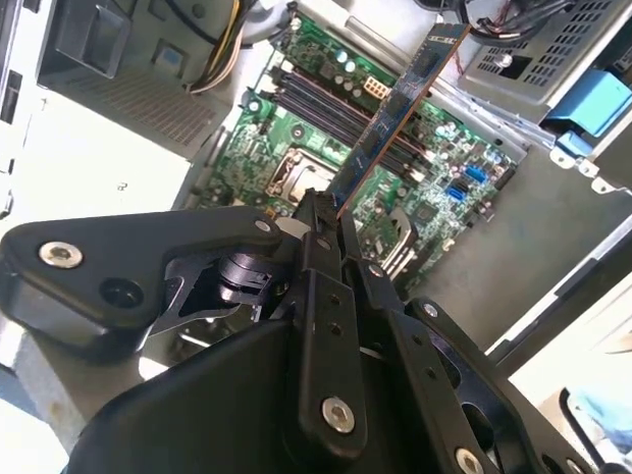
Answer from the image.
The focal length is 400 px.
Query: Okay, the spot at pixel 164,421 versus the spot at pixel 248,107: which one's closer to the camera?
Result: spot at pixel 164,421
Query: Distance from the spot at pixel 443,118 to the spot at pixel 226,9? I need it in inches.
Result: 8.0
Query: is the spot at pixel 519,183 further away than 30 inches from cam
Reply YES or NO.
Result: NO.
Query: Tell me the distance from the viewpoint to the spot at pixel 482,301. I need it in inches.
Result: 13.7
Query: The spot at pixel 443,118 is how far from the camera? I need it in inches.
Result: 14.0
